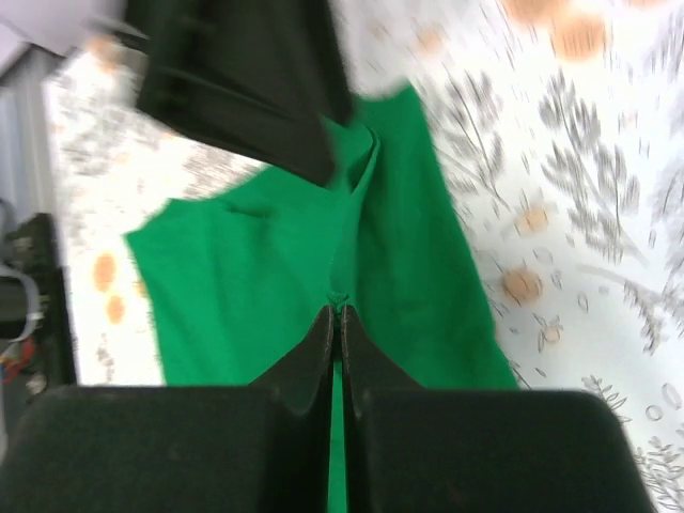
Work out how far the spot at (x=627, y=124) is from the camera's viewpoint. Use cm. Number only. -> 21.8
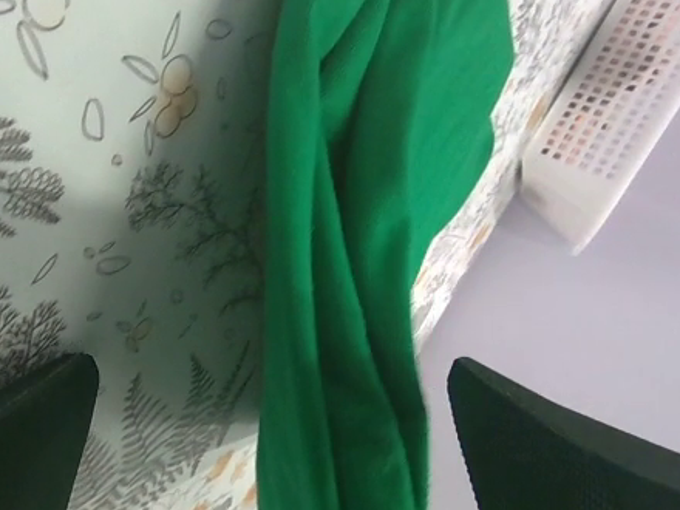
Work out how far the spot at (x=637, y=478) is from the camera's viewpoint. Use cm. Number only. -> 7.8
